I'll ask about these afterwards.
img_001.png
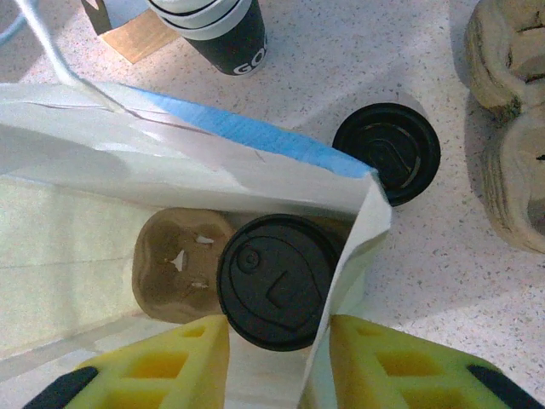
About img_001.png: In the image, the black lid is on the right.
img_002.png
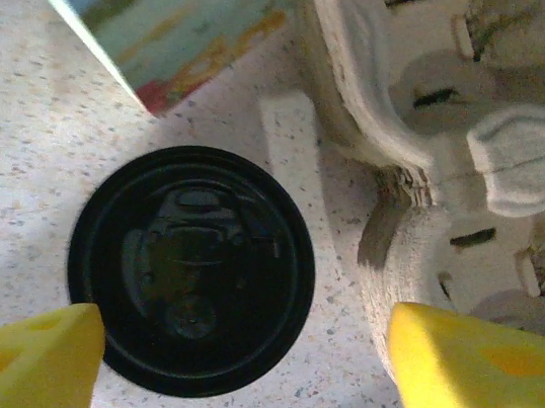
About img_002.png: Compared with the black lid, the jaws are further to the right in the image.
